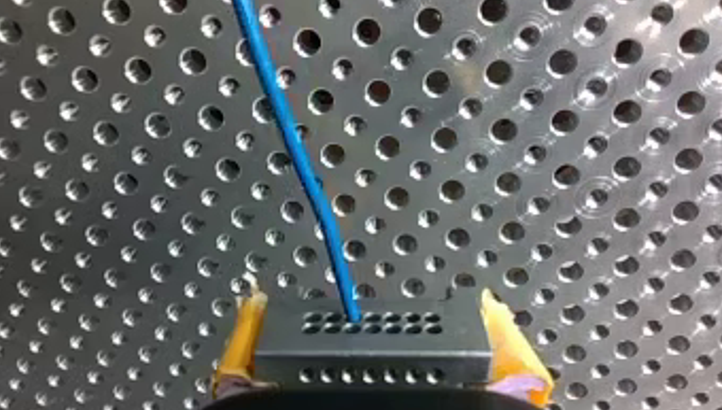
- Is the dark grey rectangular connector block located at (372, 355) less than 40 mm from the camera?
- no
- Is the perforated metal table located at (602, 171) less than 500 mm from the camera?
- yes
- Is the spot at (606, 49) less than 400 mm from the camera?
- yes
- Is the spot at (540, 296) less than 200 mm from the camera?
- no
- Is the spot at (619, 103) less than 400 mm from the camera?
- yes
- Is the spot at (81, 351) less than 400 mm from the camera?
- yes
